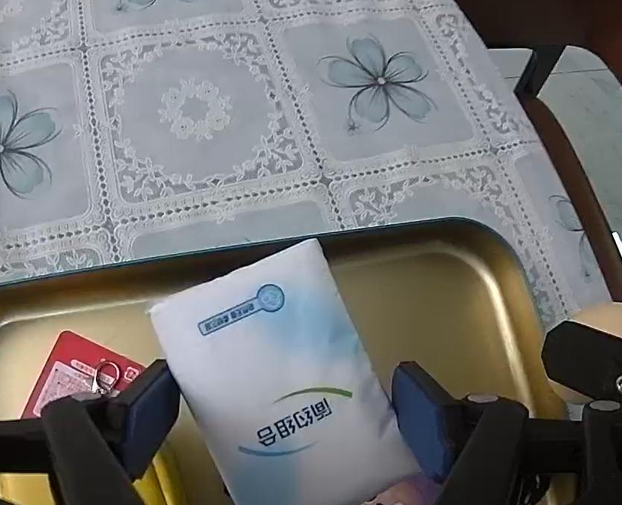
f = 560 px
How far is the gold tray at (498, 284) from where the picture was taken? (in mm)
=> approx. 316 millimeters
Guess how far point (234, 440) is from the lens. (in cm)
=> approx. 13.2 centimeters
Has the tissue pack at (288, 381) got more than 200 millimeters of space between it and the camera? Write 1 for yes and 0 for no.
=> 0
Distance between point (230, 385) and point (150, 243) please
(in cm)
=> approx. 17.9 centimeters
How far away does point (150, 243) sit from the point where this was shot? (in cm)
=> approx. 29.6 centimeters
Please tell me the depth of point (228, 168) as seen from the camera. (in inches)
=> approx. 12.7 inches
